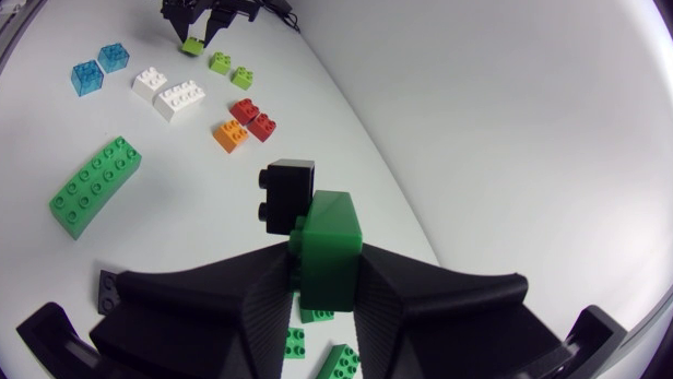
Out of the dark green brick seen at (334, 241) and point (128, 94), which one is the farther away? point (128, 94)
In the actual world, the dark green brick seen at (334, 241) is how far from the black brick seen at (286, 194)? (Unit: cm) ~3.9 centimetres
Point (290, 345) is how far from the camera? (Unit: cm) ~18.9 centimetres
